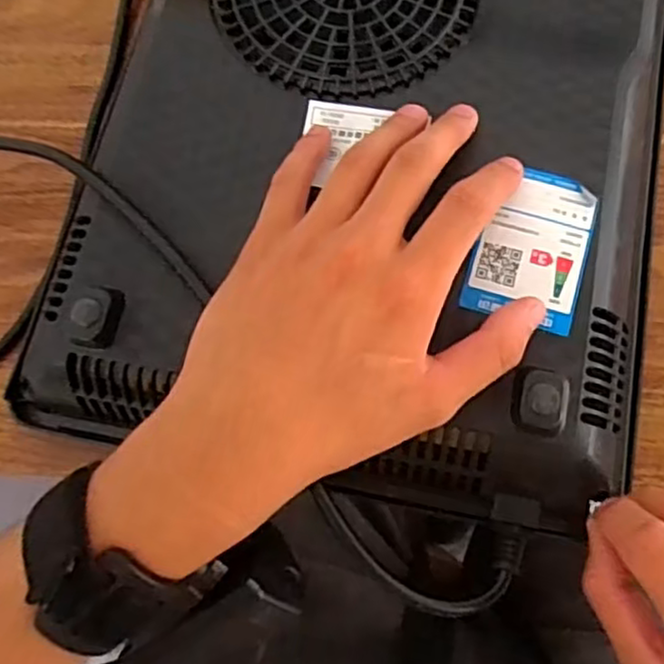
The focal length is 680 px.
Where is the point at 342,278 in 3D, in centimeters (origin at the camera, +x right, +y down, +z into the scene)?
(0.4, -1.9, 23.7)

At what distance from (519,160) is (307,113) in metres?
0.10

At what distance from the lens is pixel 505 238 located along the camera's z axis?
0.899 feet

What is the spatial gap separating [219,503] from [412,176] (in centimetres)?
13.1

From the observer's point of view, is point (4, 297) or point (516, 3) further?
point (4, 297)

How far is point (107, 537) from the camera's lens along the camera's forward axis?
0.24 metres

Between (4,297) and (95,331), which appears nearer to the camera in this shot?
(95,331)

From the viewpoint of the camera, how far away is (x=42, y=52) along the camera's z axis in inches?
15.06

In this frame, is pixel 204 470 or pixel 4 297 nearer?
pixel 204 470

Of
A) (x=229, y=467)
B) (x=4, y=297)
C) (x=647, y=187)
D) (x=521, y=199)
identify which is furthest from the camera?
(x=4, y=297)

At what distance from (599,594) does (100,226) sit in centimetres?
24.6

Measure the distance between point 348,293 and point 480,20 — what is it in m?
0.16

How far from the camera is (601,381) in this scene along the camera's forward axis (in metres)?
0.27

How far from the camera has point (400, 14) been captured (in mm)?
300

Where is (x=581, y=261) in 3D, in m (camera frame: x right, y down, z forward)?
(0.102, -0.029, 0.268)

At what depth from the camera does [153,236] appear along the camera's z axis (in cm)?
29.0

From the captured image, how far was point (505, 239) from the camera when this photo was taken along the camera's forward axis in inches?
10.78

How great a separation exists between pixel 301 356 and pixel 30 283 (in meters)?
0.18

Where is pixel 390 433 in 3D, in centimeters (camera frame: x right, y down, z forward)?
(2.1, 3.5, 24.6)

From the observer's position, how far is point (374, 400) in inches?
9.39

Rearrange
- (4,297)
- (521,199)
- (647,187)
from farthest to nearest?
(4,297) > (647,187) > (521,199)

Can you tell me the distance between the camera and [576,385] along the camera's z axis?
0.26 metres

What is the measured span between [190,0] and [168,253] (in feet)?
0.42
